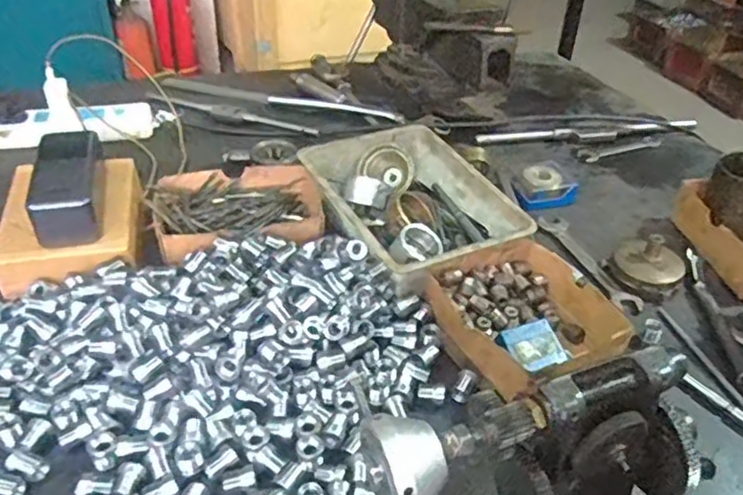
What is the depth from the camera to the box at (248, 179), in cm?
71.2
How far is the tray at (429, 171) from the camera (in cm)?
73.2
